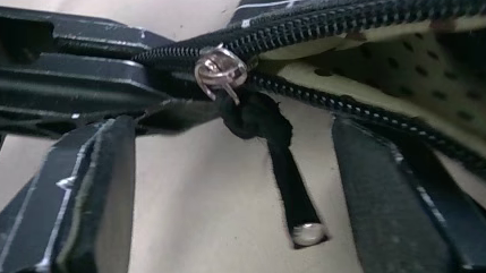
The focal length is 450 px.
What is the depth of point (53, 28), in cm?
12.7
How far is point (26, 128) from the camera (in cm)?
11.9
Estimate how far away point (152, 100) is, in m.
0.107
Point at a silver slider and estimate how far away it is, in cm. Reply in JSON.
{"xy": [218, 70], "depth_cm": 9.1}
